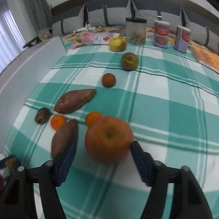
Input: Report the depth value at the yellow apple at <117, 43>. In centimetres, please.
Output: Estimated at 29 centimetres.
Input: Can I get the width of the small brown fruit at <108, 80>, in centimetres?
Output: About 3 centimetres across.
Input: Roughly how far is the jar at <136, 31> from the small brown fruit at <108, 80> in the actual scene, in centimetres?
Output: Estimated: 29 centimetres.
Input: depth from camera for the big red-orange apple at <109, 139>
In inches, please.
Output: Around 4 inches.
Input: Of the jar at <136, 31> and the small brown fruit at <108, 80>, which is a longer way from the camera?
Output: The jar, by depth.
